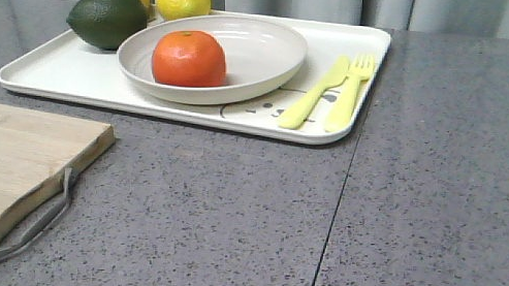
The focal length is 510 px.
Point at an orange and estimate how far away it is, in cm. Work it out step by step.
Position in the image: (187, 58)
Edges: (152, 58), (224, 58)
Size in pixels = 224 - 152 = 72 px
True size: about 6.8 cm
Depth = focal length * true size / size in pixels = 510 * 6.8 / 72 = 48.2 cm
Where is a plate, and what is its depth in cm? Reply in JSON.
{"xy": [264, 53], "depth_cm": 60.1}
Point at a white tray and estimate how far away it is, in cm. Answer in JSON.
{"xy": [67, 69], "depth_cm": 56.9}
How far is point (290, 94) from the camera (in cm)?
51.5
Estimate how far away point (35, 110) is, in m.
0.466
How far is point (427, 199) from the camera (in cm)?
38.4
